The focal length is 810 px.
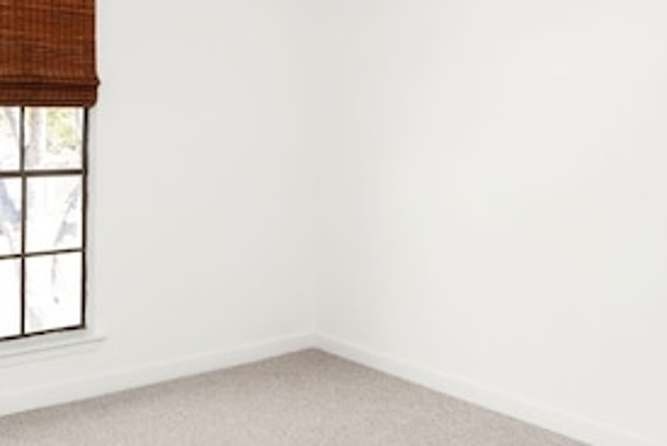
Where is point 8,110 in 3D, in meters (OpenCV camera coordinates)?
(-1.52, -0.53, 3.68)

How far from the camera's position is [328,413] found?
3.84 m

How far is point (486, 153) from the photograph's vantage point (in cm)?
384

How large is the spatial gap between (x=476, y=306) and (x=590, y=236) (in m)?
0.73

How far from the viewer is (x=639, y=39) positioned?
3204 millimetres

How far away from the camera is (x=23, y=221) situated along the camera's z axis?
376 centimetres

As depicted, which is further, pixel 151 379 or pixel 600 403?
pixel 151 379

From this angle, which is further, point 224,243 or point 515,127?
point 224,243

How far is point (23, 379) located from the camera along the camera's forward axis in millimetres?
3801

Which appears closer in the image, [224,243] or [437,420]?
[437,420]

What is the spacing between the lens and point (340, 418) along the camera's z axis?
12.4ft

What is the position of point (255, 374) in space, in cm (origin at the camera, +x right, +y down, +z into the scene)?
(-42, 80, 441)

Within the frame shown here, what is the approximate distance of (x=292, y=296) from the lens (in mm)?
4802

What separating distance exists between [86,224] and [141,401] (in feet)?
2.95

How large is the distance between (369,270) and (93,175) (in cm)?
159

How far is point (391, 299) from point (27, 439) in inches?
75.8

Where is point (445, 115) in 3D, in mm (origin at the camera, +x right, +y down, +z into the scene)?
(553, -545, 4018)

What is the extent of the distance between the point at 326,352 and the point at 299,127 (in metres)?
1.33

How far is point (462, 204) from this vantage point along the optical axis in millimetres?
3982

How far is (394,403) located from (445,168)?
1162 millimetres

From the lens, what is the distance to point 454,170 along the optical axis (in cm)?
400
